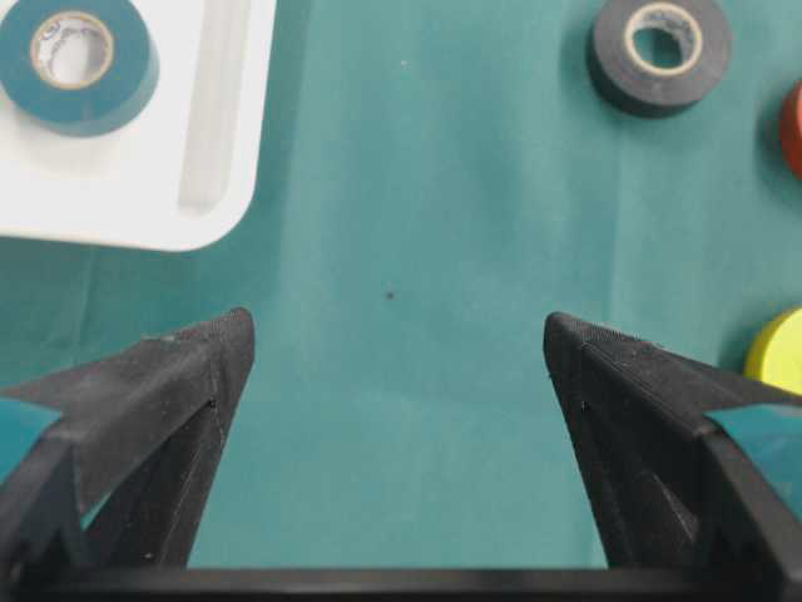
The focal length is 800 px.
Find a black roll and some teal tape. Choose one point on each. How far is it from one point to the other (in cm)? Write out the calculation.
Black roll: at (647, 90), depth ≈ 37.6 cm
Teal tape: at (90, 107), depth ≈ 36.1 cm
Gap in the image plane ≈ 25.8 cm
Depth gap = 37.6 - 36.1 = 1.5 cm
Straight-line distance = sqrt(gap in the image plane^2 + depth gap^2) = sqrt(25.8^2 + 1.5^2) = 25.8 cm
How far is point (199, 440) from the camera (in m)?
0.139
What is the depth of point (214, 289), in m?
0.372
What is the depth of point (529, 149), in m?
0.388
